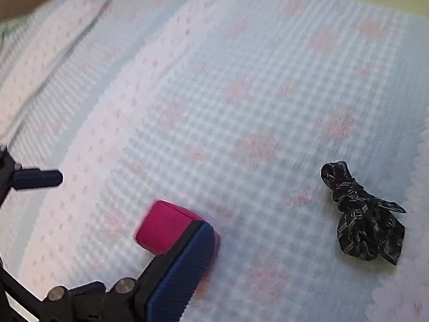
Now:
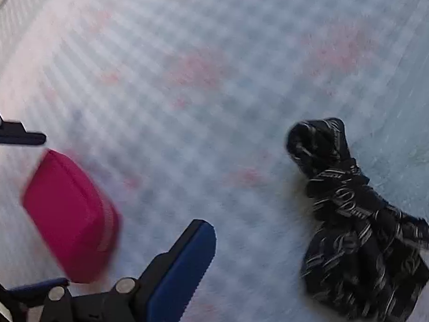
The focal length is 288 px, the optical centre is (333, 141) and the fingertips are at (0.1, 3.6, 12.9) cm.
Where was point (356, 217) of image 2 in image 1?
[359, 201]
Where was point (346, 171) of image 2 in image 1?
[351, 182]
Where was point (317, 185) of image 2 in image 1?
[338, 191]
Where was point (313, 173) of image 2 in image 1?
[336, 186]
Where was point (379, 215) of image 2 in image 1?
[370, 200]
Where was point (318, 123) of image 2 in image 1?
[334, 163]
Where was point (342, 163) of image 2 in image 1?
[349, 179]
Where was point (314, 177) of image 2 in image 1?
[336, 187]
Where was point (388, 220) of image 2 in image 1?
[375, 202]
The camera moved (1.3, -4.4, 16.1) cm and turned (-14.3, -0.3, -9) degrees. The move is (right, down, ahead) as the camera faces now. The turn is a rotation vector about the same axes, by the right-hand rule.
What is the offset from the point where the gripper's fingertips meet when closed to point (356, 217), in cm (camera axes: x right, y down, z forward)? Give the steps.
Same point in image 1: (359, 201)
Lens distortion: small
With the camera's turn undone = (359, 201) rotated by (14.3, 0.3, 9) degrees = (356, 132)
Disparity in y = 132 - 217 = -85 px
Pixels from centre = 132 - 141 = -9 px
Depth = (focal length * move down - pixels from centre * move ahead) / disparity = (288 * (-4.4) - (-9) * 16.1) / (-85) = (-1267.2 - (-144.9)) / (-85) = -1122.3 / (-85) = 13.2 cm
Right of the camera = (x - centre x) * depth / focal length = (356 - 333) * 13.2 / 288 = 1.1 cm
Down from the camera = (y - centre y) * depth / focal length = (217 - 141) * 13.2 / 288 = 3.5 cm
Offset = (right, down, depth) - fingertips = (1.1, 3.5, 13.2) - (0.1, 3.6, 12.9) = (1.0, -0.1, 0.3) cm
If I closed now, would that point be between the fingertips? yes
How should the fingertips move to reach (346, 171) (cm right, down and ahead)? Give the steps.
Same point in image 1: (351, 182)
Lens distortion: small
With the camera's turn undone = (351, 182) rotated by (14.3, 0.3, 9) degrees = (351, 112)
Disparity in y = 112 - 171 = -59 px
Pixels from centre = 112 - 141 = -29 px
Depth = (focal length * move down - pixels from centre * move ahead) / disparity = (288 * (-4.4) - (-29) * 16.1) / (-59) = (-1267.2 - (-466.9)) / (-59) = -800.3 / (-59) = 13.6 cm
Right of the camera = (x - centre x) * depth / focal length = (346 - 333) * 13.6 / 288 = 0.6 cm
Down from the camera = (y - centre y) * depth / focal length = (171 - 141) * 13.6 / 288 = 1.4 cm
Offset = (right, down, depth) - fingertips = (0.6, 1.4, 13.6) - (0.1, 3.6, 12.9) = (0.5, -2.2, 0.7) cm
If I closed now, would that point be between the fingertips? no
